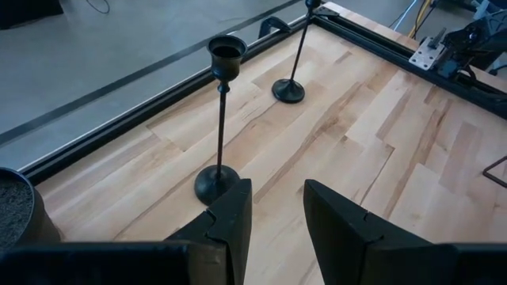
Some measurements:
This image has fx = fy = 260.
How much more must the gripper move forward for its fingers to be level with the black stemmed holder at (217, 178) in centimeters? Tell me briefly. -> 23.3 centimeters or so.
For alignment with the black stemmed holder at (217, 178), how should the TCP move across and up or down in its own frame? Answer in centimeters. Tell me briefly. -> It's 6.5 centimeters left and 11.2 centimeters down.
